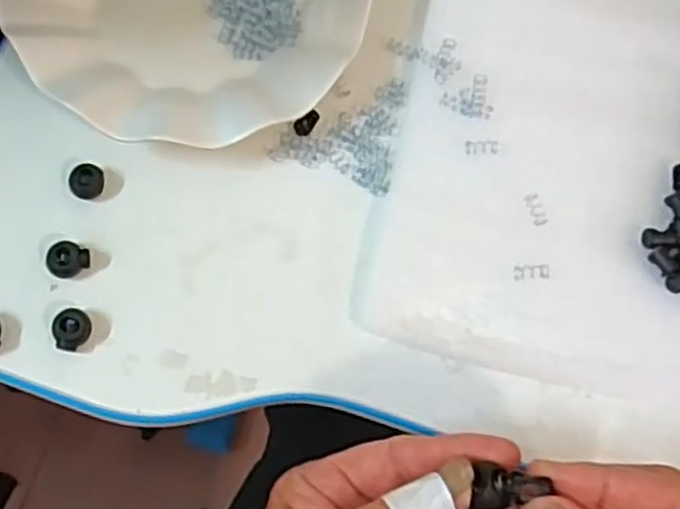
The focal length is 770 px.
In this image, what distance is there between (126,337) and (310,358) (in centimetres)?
8.7

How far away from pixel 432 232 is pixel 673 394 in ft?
0.436

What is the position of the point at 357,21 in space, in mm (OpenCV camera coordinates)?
(7, -121, 396)

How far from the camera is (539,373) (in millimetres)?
379

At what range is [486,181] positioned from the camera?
1.301 feet

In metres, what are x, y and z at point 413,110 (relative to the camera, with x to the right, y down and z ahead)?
(0.036, -0.076, 0.406)

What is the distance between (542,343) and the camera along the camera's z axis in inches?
14.98

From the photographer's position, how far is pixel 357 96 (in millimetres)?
411

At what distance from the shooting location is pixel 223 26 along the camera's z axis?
0.403m

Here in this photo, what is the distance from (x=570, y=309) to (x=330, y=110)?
0.153 metres

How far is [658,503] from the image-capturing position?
0.903 ft

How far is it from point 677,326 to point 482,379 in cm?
9.6

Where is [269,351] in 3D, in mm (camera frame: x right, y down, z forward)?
(-35, 45, 363)

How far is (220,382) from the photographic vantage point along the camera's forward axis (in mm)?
356

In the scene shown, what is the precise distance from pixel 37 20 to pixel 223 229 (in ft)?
0.479

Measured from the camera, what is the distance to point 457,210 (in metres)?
0.389

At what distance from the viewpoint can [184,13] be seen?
0.403 m

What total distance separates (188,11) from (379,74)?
0.357 feet
